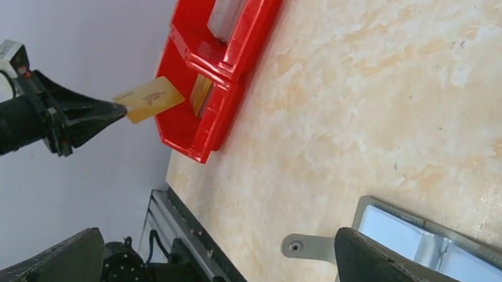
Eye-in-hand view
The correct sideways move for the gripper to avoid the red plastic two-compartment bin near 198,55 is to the right.
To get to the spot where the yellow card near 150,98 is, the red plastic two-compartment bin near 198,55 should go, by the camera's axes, 2.7 in left, 1.7 in down and 1.8 in forward.
